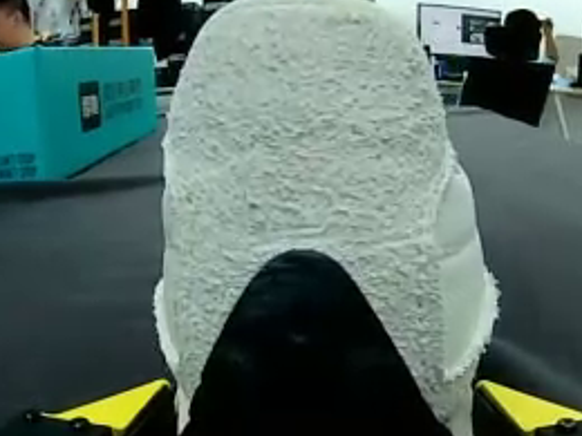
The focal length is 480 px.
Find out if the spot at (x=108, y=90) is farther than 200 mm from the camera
Yes
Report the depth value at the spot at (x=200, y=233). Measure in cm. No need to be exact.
9 cm
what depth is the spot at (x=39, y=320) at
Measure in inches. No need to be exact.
8 in
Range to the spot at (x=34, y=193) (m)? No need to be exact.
0.40 m
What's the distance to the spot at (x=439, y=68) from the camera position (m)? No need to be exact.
2.71 m
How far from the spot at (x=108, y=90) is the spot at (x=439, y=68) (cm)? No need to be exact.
255 cm
